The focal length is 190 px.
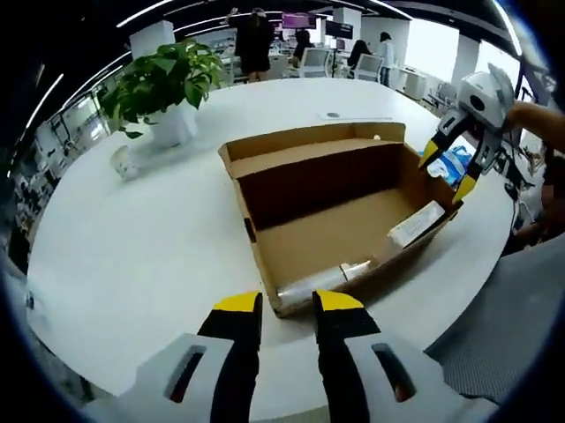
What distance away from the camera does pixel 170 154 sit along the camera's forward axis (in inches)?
16.58

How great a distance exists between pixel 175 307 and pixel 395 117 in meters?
0.828

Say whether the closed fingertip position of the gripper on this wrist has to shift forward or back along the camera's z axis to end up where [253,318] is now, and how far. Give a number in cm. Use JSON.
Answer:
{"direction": "back", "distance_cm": 4.5}

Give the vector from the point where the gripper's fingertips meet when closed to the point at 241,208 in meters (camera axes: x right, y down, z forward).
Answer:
(-0.046, -0.053, 0.064)

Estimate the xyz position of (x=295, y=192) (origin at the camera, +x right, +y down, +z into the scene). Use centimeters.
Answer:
(0.9, -2.5, 26.5)

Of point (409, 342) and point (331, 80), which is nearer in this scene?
point (409, 342)

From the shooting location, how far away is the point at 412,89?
3.179 meters

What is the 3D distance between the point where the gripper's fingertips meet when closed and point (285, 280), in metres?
0.109

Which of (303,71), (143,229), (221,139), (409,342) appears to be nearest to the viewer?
(409,342)

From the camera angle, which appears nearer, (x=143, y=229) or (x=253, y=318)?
(x=253, y=318)

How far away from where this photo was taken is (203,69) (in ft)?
1.211

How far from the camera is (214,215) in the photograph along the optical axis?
293mm

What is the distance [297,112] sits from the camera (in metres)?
0.535

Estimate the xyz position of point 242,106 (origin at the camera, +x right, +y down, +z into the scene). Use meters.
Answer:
(-0.171, -0.384, 0.596)

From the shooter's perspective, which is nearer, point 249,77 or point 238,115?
point 238,115

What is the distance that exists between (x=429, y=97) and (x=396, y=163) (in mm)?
5247

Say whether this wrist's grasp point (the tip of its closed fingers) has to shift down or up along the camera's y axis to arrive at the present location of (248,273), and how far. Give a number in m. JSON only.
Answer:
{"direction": "down", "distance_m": 0.033}

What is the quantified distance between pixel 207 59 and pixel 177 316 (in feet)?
1.943

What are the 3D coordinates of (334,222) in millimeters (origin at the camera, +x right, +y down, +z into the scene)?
(69, 18, 279)

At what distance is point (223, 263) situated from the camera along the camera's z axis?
242mm

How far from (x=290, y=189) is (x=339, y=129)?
235 mm

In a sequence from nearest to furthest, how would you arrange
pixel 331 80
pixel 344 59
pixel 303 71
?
pixel 331 80 → pixel 303 71 → pixel 344 59

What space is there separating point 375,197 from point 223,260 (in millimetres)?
271

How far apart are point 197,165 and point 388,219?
1.329 ft

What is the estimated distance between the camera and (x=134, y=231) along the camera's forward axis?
0.271 meters

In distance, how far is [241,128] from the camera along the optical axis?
477 mm

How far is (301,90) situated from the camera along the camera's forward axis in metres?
0.705
